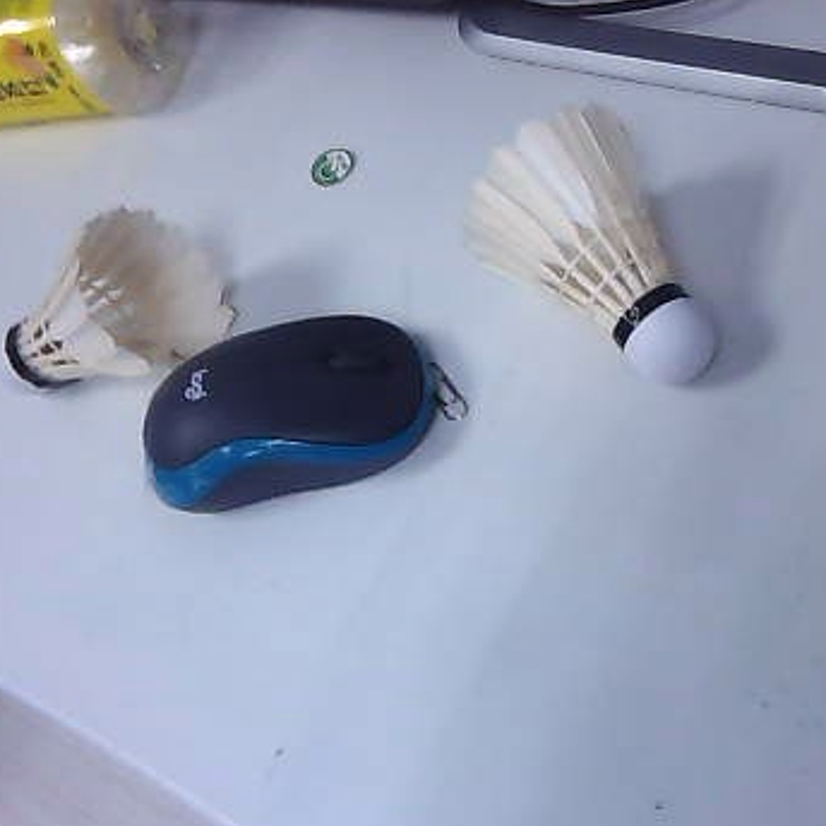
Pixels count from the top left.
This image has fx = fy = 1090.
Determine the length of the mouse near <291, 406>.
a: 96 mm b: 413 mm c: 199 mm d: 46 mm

a

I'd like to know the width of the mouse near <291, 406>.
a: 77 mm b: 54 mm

b

